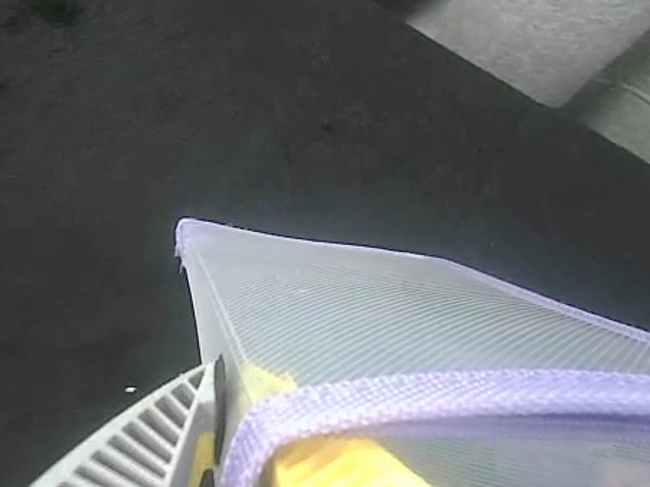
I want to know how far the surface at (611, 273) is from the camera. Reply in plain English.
Roughly 315 millimeters from the viewpoint.
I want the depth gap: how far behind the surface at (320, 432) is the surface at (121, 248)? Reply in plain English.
Around 198 millimeters, I think.
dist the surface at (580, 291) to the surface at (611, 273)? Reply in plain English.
It's about 17 millimeters.
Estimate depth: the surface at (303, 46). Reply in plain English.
About 337 millimeters.
